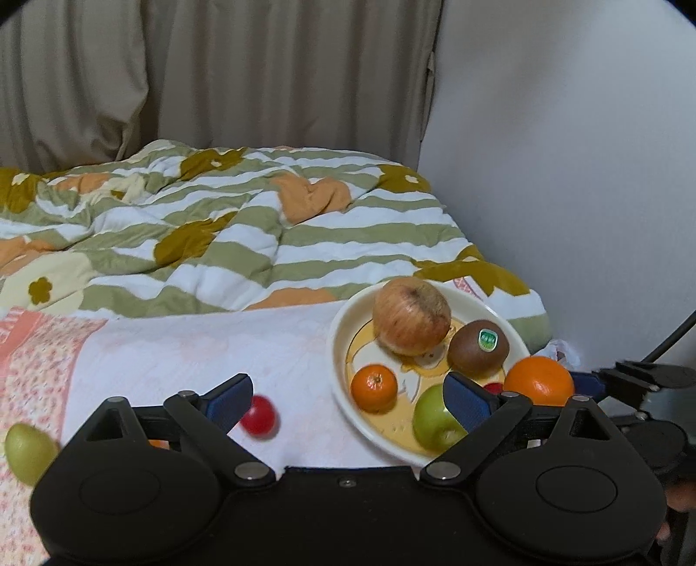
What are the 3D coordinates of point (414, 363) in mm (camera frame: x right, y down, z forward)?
(62, 57, 300)

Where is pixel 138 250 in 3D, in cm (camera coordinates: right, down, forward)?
(-46.6, -11.7, 60.7)

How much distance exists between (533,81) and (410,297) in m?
0.821

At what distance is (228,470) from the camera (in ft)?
0.200

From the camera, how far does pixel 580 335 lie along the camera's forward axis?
648 millimetres

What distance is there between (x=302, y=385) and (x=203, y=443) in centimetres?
20.7

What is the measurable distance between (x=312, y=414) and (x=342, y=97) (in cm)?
128.7

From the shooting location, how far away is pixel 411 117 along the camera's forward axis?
1.163 m

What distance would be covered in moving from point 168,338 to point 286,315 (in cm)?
12.7

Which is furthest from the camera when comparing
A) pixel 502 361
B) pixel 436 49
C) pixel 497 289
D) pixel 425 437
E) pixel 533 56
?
pixel 436 49

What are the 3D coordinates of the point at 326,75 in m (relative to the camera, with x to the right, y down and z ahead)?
(-0.087, -0.894, 1.048)

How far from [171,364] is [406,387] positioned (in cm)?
21.5

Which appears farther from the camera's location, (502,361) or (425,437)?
(502,361)

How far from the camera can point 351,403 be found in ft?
0.771

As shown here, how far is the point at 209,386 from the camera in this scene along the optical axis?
10.09 inches

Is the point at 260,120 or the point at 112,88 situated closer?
the point at 112,88

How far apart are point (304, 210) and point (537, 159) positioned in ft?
2.087

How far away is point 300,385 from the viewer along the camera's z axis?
0.273m

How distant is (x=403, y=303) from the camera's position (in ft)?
0.877

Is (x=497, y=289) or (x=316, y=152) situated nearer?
(x=497, y=289)

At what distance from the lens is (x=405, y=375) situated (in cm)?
28.9

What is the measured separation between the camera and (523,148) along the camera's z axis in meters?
0.730

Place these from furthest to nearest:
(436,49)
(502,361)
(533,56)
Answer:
(436,49)
(533,56)
(502,361)
